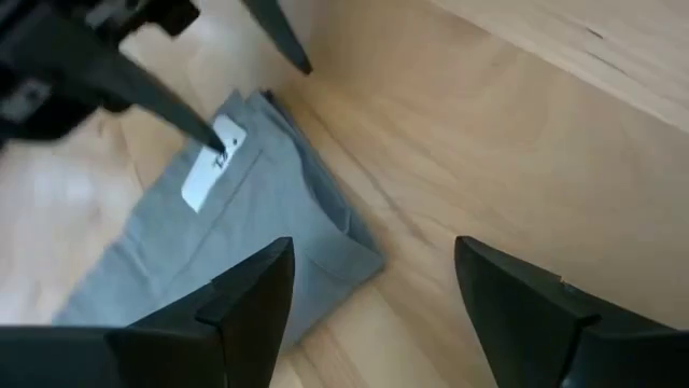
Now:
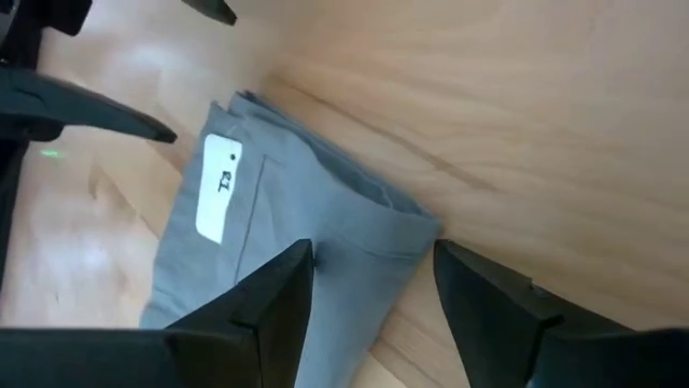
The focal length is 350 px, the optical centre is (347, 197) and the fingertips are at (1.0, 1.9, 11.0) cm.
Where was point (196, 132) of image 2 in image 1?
[212, 108]
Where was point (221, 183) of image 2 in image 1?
[216, 160]
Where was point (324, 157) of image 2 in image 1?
[309, 170]
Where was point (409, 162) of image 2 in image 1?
[371, 196]
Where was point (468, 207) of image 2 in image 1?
[406, 250]
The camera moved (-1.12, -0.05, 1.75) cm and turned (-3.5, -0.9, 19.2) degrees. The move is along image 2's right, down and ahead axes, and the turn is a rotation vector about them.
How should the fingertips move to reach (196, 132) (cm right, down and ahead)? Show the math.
Match in image 1: (212, 108)
Lens distortion: small
With the camera's turn undone = (212, 108) rotated by (3.5, 0.9, -19.2) degrees = (191, 135)
Shift in x = 191 - 196 = -5 px, too small to triangulate
Depth by eye: about 18.6 cm
Right of the camera = (x - centre x) * depth / focal length = (196 - 347) * 18.6 / 350 = -8.0 cm
Down from the camera = (y - centre y) * depth / focal length = (132 - 197) * 18.6 / 350 = -3.5 cm
Offset = (right, down, depth) - fingertips = (-8.0, -3.5, 18.6) - (1.0, 1.9, 11.0) = (-9.0, -5.4, 7.6) cm
If I closed now, would that point be between the fingertips? no
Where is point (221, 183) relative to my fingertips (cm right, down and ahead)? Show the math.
Match in image 1: (216, 160)
Lens distortion: small
With the camera's turn undone = (216, 160) rotated by (3.5, 0.9, -19.2) degrees = (213, 183)
Shift in x = 213 - 221 = -8 px, too small to triangulate
Depth by eye: about 16.4 cm
Right of the camera = (x - centre x) * depth / focal length = (221 - 347) * 16.4 / 350 = -5.9 cm
Down from the camera = (y - centre y) * depth / focal length = (183 - 197) * 16.4 / 350 = -0.7 cm
Offset = (right, down, depth) - fingertips = (-5.9, -0.7, 16.4) - (1.0, 1.9, 11.0) = (-6.9, -2.6, 5.4) cm
If I closed now, would that point be between the fingertips? no
